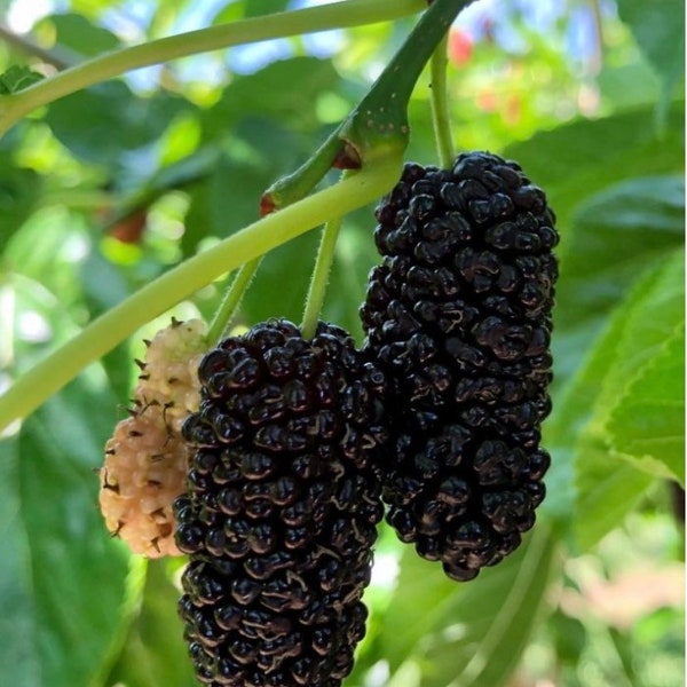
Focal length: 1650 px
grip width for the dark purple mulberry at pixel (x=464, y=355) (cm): 1.4
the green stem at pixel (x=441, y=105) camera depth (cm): 13.0
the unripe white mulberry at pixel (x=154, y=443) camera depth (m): 0.128
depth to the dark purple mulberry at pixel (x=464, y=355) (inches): 4.8
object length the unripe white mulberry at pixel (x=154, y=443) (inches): 0.7
